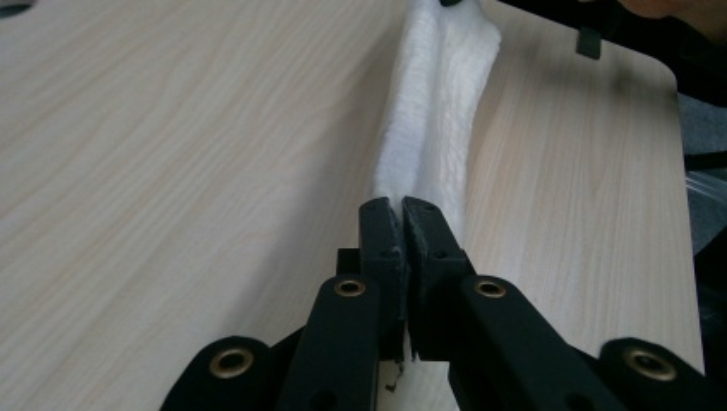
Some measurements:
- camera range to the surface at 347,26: 0.315 m.
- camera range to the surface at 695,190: 1.060 m.
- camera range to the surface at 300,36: 0.299 m.
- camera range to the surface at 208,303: 0.181 m.
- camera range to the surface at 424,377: 0.177 m.
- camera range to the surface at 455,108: 0.202 m.
